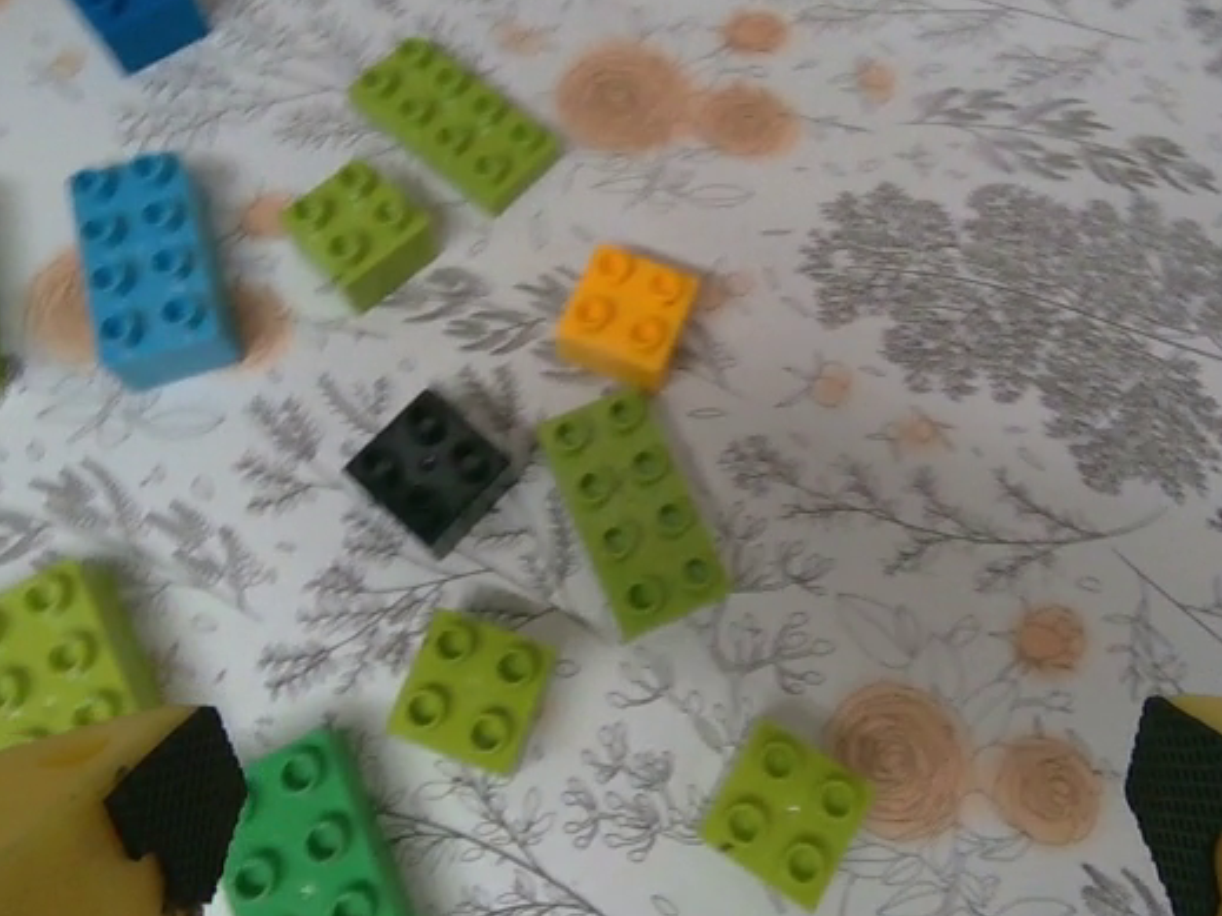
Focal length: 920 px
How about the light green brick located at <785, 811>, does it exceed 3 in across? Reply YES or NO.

NO.

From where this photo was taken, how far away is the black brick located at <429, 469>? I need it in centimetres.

24.0 cm.

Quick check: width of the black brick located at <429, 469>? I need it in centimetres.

3.4 cm.

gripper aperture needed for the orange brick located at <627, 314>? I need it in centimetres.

3.3 cm.

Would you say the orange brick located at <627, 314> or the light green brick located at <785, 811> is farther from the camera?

The orange brick.

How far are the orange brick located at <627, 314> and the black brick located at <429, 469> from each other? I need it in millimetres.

69 mm.

